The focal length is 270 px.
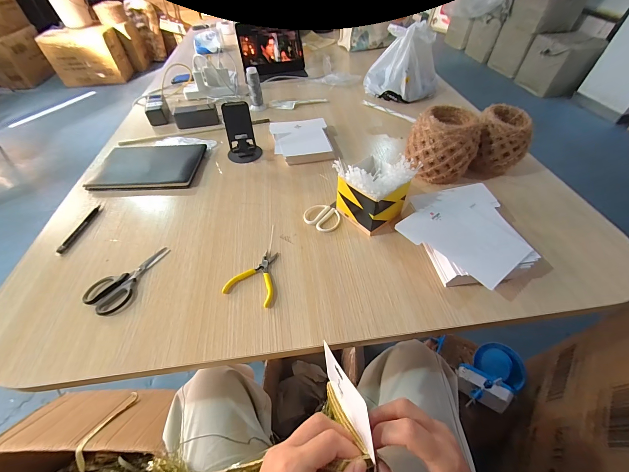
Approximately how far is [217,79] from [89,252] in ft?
2.625

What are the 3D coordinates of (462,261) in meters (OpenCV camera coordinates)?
(0.246, 0.042, 0.453)

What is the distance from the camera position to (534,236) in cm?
55.3

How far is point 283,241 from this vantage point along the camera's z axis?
1.811 feet

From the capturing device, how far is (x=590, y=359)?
2.277ft

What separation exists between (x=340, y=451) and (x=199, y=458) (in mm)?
362

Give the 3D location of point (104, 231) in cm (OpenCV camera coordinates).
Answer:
(-44.6, -0.9, 58.0)

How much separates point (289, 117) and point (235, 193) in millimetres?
414

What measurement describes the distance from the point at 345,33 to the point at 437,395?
1585 millimetres

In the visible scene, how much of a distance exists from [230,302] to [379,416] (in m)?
0.296

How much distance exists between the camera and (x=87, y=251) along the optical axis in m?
0.546

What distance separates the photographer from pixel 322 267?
507mm

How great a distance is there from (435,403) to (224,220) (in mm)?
558

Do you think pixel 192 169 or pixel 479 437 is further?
pixel 479 437

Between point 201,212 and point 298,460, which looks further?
point 201,212

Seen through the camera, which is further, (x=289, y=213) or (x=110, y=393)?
(x=110, y=393)

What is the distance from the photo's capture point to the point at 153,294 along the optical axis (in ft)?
1.580

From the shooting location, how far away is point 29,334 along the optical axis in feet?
1.429

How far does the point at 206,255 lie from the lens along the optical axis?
0.535 metres

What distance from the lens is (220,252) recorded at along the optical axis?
54.0cm

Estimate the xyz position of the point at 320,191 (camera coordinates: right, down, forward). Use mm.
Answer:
(15, -108, 657)

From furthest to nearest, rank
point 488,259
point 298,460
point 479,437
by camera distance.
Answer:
point 479,437 → point 488,259 → point 298,460

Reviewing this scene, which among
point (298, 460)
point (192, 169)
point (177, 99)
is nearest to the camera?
point (298, 460)
